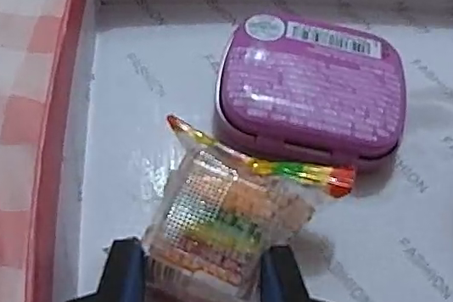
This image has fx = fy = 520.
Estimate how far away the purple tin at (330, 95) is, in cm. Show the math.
Physical span: about 5.7 cm
Endpoints: (218, 78), (405, 107)
Apparent span = sqrt((405 - 218)^2 + (107 - 78)^2) = 189 px
Depth = focal length * physical span / apparent span = 520 * 5.7 / 189 = 15.7 cm
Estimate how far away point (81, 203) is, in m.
0.143
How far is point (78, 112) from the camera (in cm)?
14.9
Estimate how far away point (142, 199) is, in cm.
14.4
